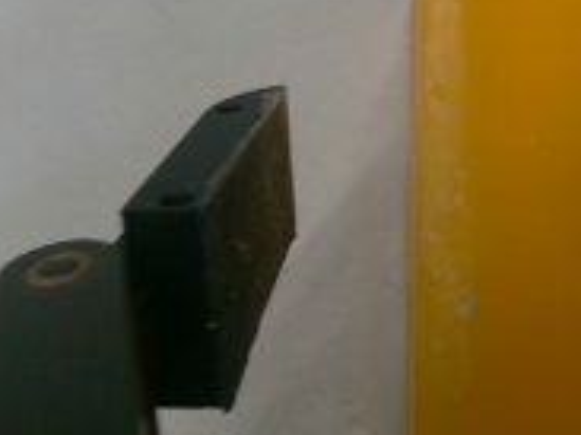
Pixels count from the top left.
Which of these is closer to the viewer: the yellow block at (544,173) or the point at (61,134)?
the yellow block at (544,173)
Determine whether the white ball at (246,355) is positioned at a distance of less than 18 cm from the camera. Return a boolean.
I'd need a view that shows the white ball, and this one doesn't.
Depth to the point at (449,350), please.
6.9 cm
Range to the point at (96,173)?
15.5 cm
